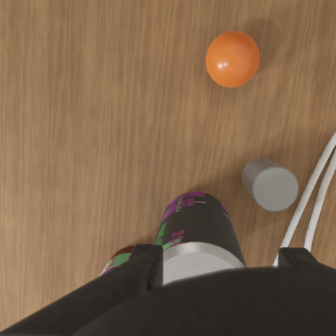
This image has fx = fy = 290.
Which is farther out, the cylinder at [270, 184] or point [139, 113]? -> Point [139, 113]
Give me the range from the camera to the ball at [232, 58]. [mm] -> 212 mm
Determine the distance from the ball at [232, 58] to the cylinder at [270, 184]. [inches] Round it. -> 4 in
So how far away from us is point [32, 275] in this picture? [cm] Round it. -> 31 cm
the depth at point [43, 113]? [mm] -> 276 mm
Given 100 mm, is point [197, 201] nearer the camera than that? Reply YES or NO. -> NO
